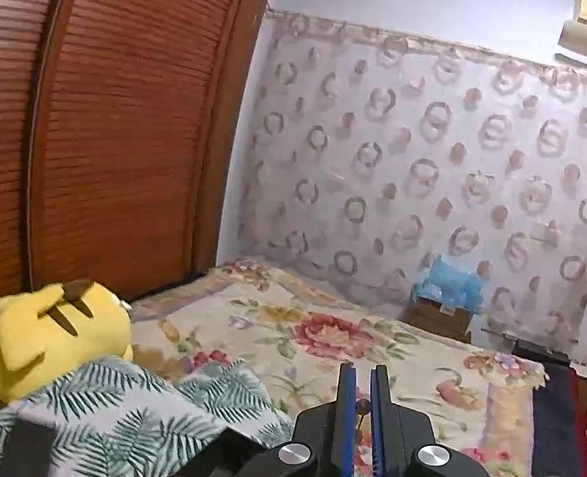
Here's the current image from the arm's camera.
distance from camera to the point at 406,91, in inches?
78.2 inches

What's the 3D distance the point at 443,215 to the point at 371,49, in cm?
103.7 centimeters

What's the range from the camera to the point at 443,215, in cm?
200.4 centimeters

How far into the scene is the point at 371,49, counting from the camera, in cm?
203.1 centimeters

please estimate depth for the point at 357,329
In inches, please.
54.2 inches

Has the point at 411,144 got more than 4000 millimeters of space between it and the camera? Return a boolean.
false

